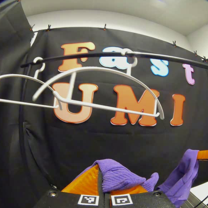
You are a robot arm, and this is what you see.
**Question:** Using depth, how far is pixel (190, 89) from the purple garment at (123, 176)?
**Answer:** About 105.2 centimeters

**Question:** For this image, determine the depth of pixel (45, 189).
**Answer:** About 57.9 centimeters

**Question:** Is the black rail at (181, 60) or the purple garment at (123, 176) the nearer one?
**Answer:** The purple garment

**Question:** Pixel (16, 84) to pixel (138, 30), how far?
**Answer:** About 132.6 centimeters

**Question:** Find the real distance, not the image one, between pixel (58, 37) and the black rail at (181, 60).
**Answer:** About 100.9 centimeters

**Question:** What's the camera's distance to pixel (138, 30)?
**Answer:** About 100.3 centimeters

